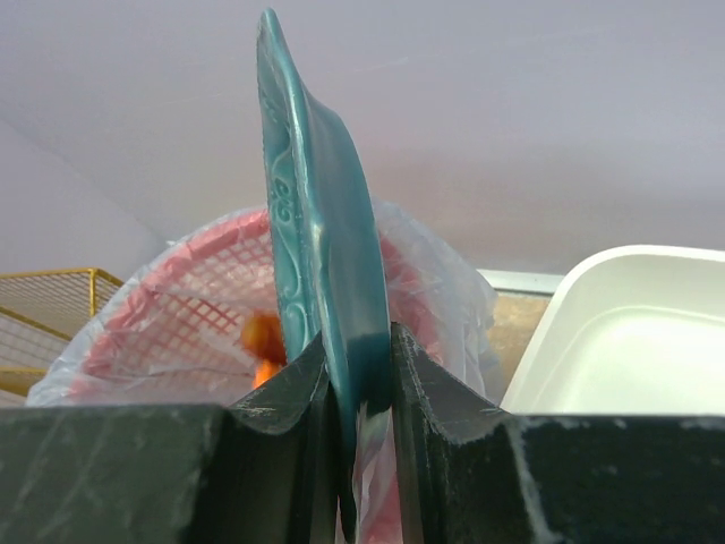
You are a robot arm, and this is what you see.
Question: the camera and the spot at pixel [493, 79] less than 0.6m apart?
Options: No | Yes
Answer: Yes

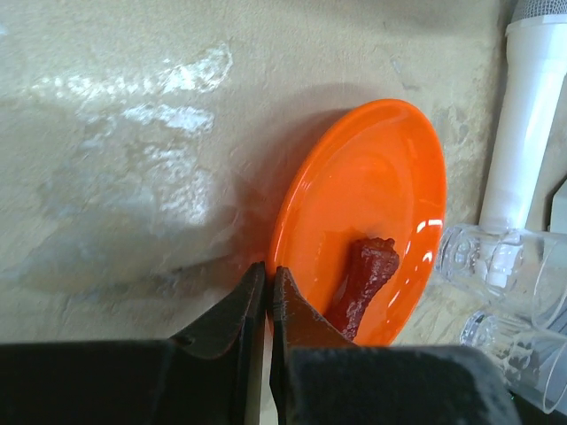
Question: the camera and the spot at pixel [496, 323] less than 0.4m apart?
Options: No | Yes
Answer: Yes

